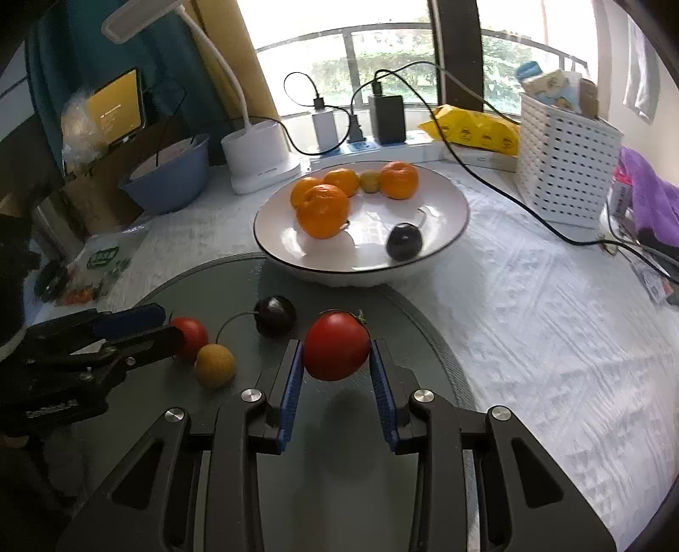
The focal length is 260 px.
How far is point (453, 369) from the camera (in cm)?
12.7
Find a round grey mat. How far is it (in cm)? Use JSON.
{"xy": [425, 340], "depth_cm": 14.4}
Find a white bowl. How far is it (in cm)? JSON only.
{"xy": [463, 212], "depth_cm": 17.7}
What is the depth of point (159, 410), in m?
0.133
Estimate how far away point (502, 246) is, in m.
0.183
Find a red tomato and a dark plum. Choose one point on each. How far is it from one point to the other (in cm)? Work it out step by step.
Red tomato: pixel (335, 346), depth ~ 11.0 cm
Dark plum: pixel (275, 315), depth ~ 15.1 cm
Difference across the image ~ 3.6 cm
Depth difference = 15.1 - 11.0 = 4.1 cm
Straight-line distance = sqrt(difference across the image**2 + depth difference**2) = sqrt(3.6**2 + 4.1**2) = 5.5 cm
